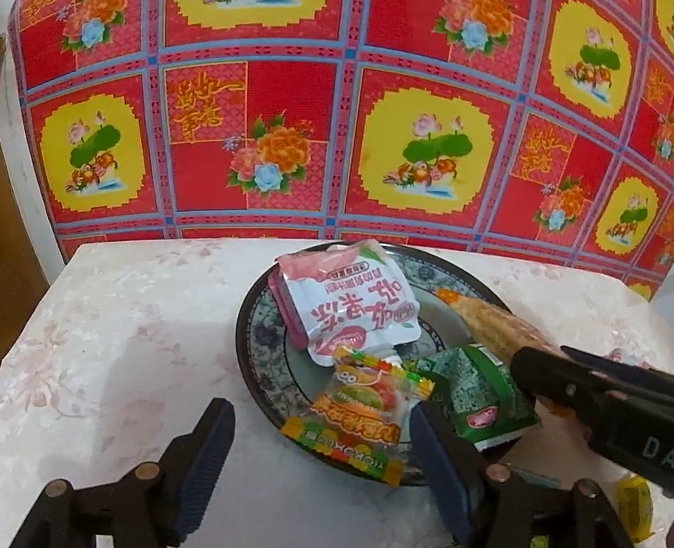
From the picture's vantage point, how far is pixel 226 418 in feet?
0.33

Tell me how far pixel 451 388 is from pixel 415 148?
0.19 meters

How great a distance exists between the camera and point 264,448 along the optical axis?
135 millimetres

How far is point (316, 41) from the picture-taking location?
198mm

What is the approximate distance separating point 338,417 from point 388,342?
0.06 m

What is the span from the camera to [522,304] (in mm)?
245

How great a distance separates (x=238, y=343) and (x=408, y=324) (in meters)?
0.10

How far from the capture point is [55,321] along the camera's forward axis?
0.17 m

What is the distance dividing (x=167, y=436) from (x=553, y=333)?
0.889 ft

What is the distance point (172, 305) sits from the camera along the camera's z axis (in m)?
0.20

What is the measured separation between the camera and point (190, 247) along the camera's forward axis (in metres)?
0.25

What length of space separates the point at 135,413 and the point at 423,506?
0.15 m

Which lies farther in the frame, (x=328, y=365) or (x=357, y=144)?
(x=357, y=144)

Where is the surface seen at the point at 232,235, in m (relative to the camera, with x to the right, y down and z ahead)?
(-0.094, -0.036, 0.294)

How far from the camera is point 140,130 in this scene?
22.1 centimetres

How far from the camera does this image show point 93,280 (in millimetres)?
208

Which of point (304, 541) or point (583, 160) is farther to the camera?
point (583, 160)

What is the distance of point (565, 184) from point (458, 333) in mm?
217

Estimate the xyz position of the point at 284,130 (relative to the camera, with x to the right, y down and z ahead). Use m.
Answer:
(-0.039, -0.112, 0.241)

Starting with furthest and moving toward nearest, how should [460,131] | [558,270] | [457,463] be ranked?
1. [558,270]
2. [460,131]
3. [457,463]

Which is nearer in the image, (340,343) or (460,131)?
(340,343)

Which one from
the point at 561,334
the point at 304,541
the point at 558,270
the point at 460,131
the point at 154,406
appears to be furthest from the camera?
the point at 558,270

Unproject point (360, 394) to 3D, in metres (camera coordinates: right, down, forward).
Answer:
(0.010, 0.050, 0.134)
